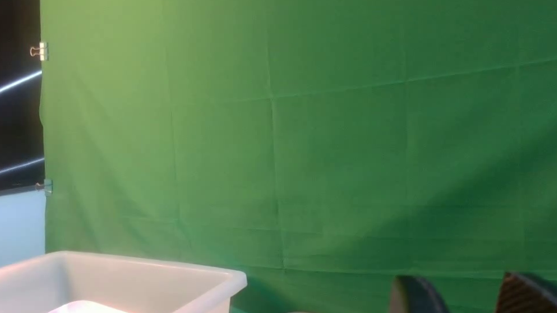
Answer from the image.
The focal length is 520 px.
[request] Which is farther out, the point at <468, 105> or the point at <137, 185>?
A. the point at <468, 105>
B. the point at <137, 185>
[reply] B. the point at <137, 185>
[request] Where along the depth axis is the point at <427, 227>, counting from the camera?
A. 995 millimeters
B. 661 millimeters
[reply] B. 661 millimeters
[request] How far is the point at <116, 4> from me, looking through this camera?
A. 246 millimeters
B. 867 millimeters
C. 462 millimeters
D. 1628 millimeters
[reply] B. 867 millimeters
[request] I wonder if the point at <314, 49> is further away from the camera than the point at <64, 60>.
A. Yes
B. No
[reply] B. No
[request] is the point at <145, 27> closer than 1000 millimeters to the camera
A. Yes
B. No
[reply] A. Yes
